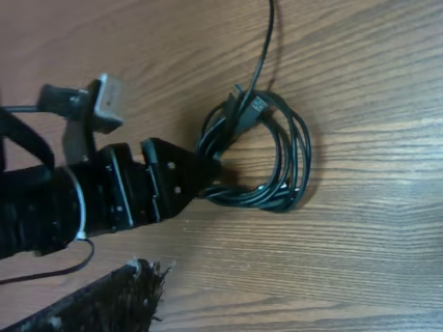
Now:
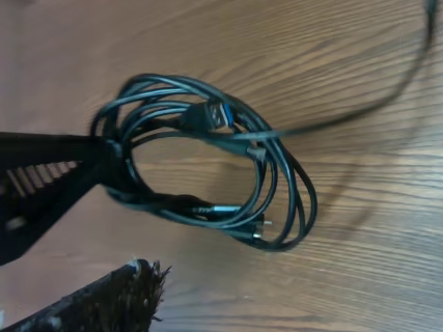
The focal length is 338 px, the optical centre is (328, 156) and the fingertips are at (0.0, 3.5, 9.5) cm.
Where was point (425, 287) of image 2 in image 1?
[377, 256]
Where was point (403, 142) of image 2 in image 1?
[348, 121]
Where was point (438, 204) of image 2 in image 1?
[383, 176]
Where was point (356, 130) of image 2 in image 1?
[303, 113]
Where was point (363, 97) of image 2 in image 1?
[308, 80]
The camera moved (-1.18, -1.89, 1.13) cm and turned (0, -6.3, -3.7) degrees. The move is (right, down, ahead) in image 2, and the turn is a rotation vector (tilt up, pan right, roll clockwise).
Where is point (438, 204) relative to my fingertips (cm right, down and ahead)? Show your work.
Match in image 1: (383, 176)
Lens distortion: small
Without the rotation = (383, 176) rotated by (0, 6.3, 3.7) degrees = (421, 181)
Shift in y = 181 - 204 = -23 px
Pixels from centre = 181 - 156 = 25 px
Depth = (focal length * move down - pixels from centre * move ahead) / shift = (338 * (-1.89) - 25 * 1.13) / (-23) = (-638.82 - 28.25) / (-23) = -667.07 / (-23) = 29.0 cm
Right of the camera = (x - centre x) * depth / focal length = (438 - 328) * 29.0 / 338 = 9.4 cm
Down from the camera = (y - centre y) * depth / focal length = (204 - 156) * 29.0 / 338 = 4.1 cm
From the fingertips = (right, down, depth) - fingertips = (9.4, 4.1, 29.0) - (0.0, 3.5, 9.5) = (9.4, 0.6, 19.5) cm
Would closing now pinch that exact spot? no
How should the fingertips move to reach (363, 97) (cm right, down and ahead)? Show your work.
Match in image 1: (308, 80)
Lens distortion: small
Without the rotation = (308, 80) rotated by (0, 6.3, 3.7) degrees = (350, 80)
Shift in y = 80 - 97 = -17 px
Pixels from centre = 80 - 156 = -76 px
Depth = (focal length * move down - pixels from centre * move ahead) / shift = (338 * (-1.89) - (-76) * 1.13) / (-17) = (-638.82 - (-85.88)) / (-17) = -552.94 / (-17) = 32.5 cm
Right of the camera = (x - centre x) * depth / focal length = (363 - 328) * 32.5 / 338 = 3.4 cm
Down from the camera = (y - centre y) * depth / focal length = (97 - 156) * 32.5 / 338 = -5.7 cm
From the fingertips = (right, down, depth) - fingertips = (3.4, -5.7, 32.5) - (0.0, 3.5, 9.5) = (3.4, -9.2, 23.0) cm
Would closing now pinch that exact spot? no
